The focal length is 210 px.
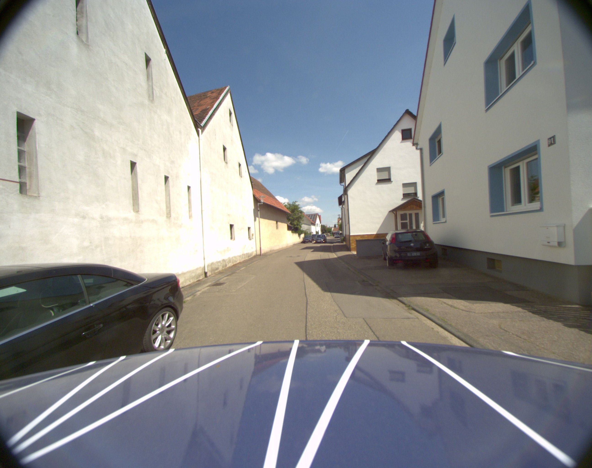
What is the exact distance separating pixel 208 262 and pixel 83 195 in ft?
17.2

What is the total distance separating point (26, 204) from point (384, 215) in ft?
54.8

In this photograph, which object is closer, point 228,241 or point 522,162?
point 522,162

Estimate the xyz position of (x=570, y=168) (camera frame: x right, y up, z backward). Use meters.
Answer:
(4.58, 1.13, -3.48)

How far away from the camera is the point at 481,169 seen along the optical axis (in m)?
5.95

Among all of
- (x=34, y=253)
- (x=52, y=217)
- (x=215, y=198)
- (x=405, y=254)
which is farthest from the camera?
(x=215, y=198)

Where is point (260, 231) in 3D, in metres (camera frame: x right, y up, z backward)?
(-3.06, 0.40, -17.31)

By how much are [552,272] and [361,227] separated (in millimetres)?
12240

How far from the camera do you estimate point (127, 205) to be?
5.02 metres

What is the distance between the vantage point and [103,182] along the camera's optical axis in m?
4.36

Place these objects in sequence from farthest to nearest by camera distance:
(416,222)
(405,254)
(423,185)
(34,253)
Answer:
(416,222), (423,185), (405,254), (34,253)

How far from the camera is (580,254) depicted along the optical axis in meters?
3.45

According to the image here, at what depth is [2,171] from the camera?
9.53ft

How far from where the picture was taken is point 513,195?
17.6 ft

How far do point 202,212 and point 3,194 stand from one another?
5650mm

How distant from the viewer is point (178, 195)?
7.00m

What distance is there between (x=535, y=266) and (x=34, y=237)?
9293mm

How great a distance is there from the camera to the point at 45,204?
11.1ft

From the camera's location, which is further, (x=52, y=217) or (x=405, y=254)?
(x=405, y=254)

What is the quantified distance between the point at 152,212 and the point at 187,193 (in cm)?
208

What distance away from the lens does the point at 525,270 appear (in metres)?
4.73

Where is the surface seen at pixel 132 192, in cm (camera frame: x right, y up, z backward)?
(-407, 108, -514)

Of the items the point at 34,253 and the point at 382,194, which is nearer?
the point at 34,253
